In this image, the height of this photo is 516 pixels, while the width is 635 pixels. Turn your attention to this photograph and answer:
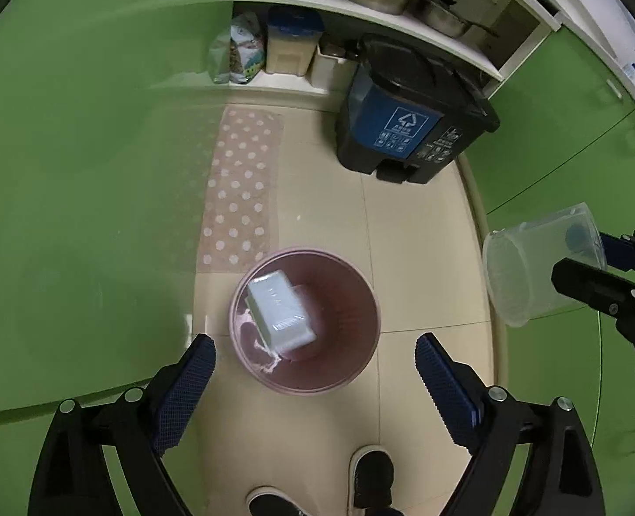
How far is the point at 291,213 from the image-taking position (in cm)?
73.1

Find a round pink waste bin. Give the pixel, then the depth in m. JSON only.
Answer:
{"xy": [359, 364], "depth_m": 0.359}

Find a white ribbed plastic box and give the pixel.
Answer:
[280,316]

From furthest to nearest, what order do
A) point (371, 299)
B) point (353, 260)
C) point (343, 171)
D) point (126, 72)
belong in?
point (343, 171) → point (353, 260) → point (371, 299) → point (126, 72)

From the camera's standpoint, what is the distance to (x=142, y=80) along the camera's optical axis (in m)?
0.184

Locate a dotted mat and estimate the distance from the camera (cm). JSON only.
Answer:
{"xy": [238, 189], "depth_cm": 71.7}

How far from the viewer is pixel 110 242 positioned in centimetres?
18.5

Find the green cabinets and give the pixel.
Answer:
[72,167]

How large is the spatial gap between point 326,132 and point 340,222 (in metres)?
0.353

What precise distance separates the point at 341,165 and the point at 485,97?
527 millimetres

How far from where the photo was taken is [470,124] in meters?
0.563

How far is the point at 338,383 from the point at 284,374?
0.108 meters

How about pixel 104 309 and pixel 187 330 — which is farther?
pixel 187 330

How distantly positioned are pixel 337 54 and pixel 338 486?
1.264 meters

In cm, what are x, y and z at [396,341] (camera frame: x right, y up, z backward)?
(21.6, -22.4, -68.6)

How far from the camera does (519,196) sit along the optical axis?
68.3 cm

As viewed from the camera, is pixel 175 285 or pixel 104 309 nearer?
pixel 104 309

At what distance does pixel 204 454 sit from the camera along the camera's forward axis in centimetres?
47.8

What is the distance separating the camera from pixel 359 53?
21.91 inches

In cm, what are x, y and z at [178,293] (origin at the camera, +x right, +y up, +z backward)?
(-25.2, -6.3, -44.2)

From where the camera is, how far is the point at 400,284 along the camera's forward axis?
29.17 inches
